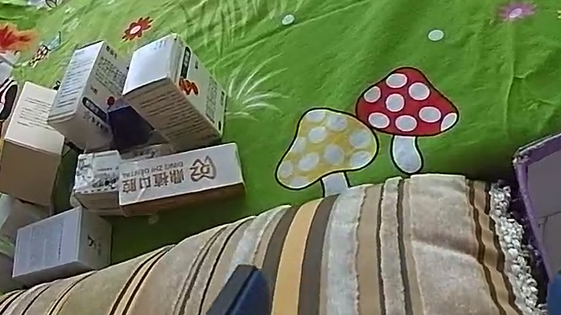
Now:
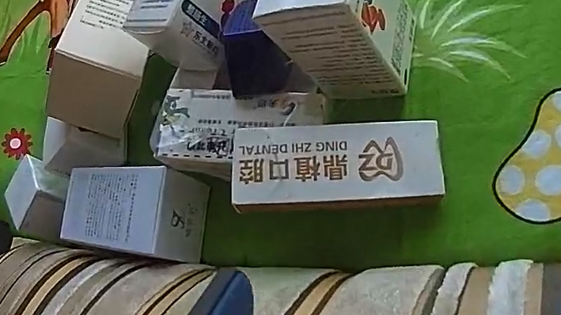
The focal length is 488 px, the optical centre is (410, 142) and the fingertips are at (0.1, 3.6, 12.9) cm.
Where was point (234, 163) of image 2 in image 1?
[119, 183]
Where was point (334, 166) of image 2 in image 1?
[176, 176]
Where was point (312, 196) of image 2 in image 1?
[164, 194]
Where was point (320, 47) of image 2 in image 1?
[162, 110]
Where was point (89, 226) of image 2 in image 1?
[32, 261]
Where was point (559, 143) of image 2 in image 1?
[310, 140]
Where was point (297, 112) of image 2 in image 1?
[156, 155]
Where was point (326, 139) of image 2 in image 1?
[170, 162]
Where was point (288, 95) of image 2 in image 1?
[150, 147]
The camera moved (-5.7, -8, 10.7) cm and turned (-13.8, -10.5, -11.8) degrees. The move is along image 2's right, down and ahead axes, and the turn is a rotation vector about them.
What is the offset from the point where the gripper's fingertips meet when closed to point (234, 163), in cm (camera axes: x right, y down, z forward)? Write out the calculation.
Match in image 1: (119, 183)
Lens distortion: noticeable, but triangulation still works here
With the camera's turn undone = (119, 183) rotated by (13.8, 10.5, 11.8) degrees = (234, 19)
Disparity in y = 19 - 163 = -144 px
Pixels from centre = 19 - 142 = -123 px
Depth = (focal length * move down - pixels from centre * move ahead) / disparity = (488 * (-8) - (-123) * 10.7) / (-144) = (-3904 - (-1316.1)) / (-144) = -2587.9 / (-144) = 18.0 cm
Right of the camera: about -6.8 cm
Down from the camera: about 0.8 cm
Offset = (right, down, depth) - fingertips = (-6.8, 0.8, 18.0) - (0.1, 3.6, 12.9) = (-6.9, -2.8, 5.1) cm
Is that point where the fingertips would close? no
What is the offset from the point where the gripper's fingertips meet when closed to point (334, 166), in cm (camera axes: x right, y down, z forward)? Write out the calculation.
Match in image 1: (176, 176)
Lens distortion: noticeable, but triangulation still works here
With the camera's turn undone = (176, 176) rotated by (13.8, 10.5, 11.8) degrees = (284, 22)
Disparity in y = 22 - 166 = -144 px
Pixels from centre = 22 - 142 = -120 px
Depth = (focal length * move down - pixels from centre * move ahead) / disparity = (488 * (-8) - (-120) * 10.7) / (-144) = (-3904 - (-1284)) / (-144) = -2620 / (-144) = 18.2 cm
Right of the camera = (x - centre x) * depth / focal length = (334 - 410) * 18.2 / 488 = -2.8 cm
Down from the camera = (y - centre y) * depth / focal length = (166 - 142) * 18.2 / 488 = 0.9 cm
Offset = (right, down, depth) - fingertips = (-2.8, 0.9, 18.2) - (0.1, 3.6, 12.9) = (-2.9, -2.7, 5.3) cm
Is that point where the fingertips would close? no
